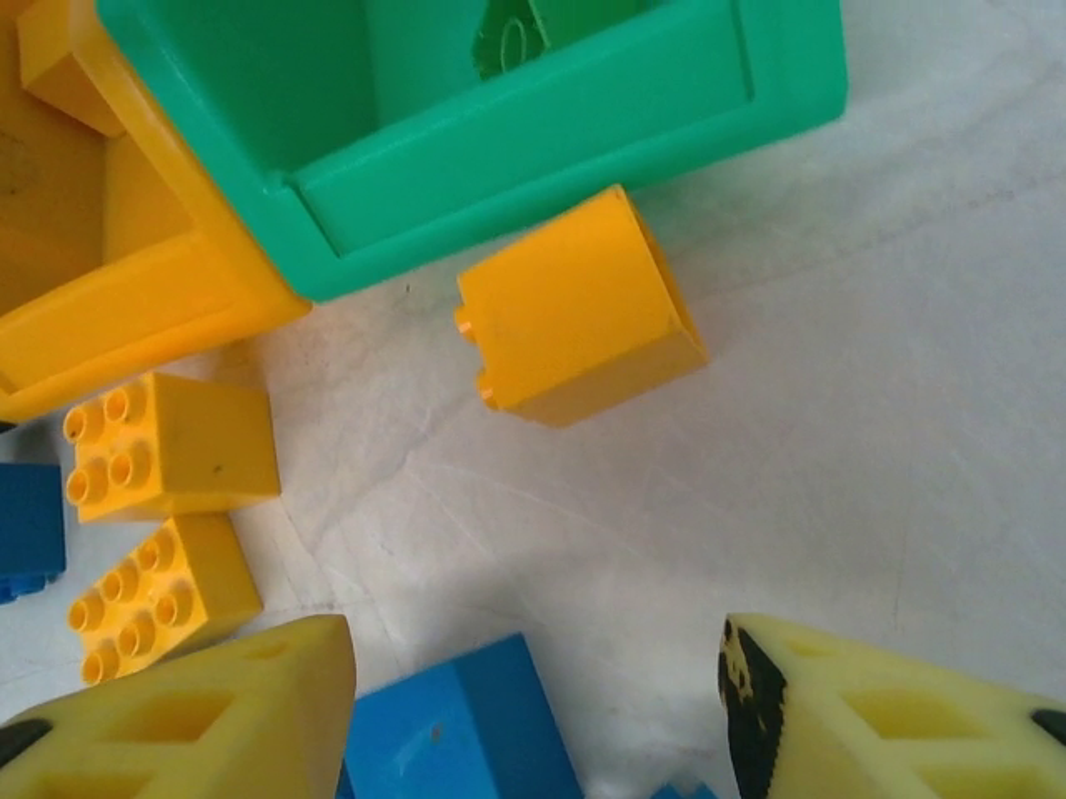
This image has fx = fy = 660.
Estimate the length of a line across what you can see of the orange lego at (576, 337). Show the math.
Physical size ≈ 4.2 cm
Edges: (530, 233), (608, 407)
Apparent size = √((608 − 530)² + (407 − 233)²) = 191 px
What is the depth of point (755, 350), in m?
0.140
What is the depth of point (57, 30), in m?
0.216
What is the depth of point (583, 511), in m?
0.151
